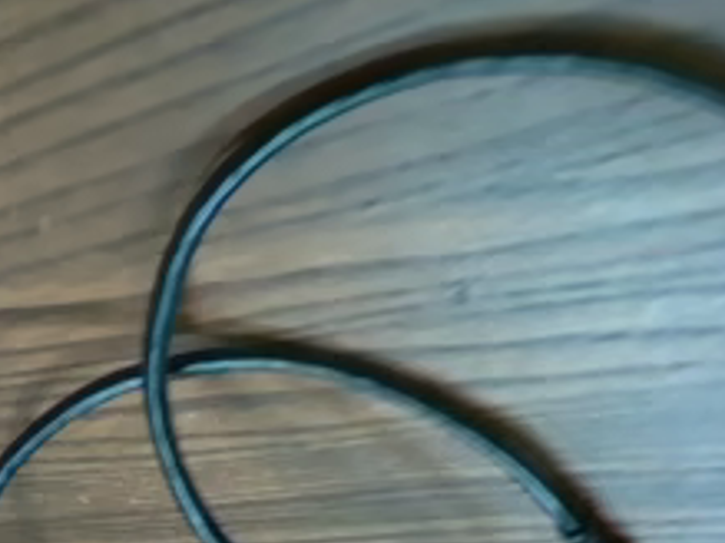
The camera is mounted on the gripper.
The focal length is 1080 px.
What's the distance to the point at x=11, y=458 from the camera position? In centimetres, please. Approximately 25.1 cm.
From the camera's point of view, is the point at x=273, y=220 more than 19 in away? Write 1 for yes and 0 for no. 0
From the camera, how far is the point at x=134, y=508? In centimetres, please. 26.1 cm from the camera.
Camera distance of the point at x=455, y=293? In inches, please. The camera is 7.9 in from the point at x=455, y=293.
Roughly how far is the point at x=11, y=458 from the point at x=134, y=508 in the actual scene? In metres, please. 0.032 m
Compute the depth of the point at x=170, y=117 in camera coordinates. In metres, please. Around 0.183 m.
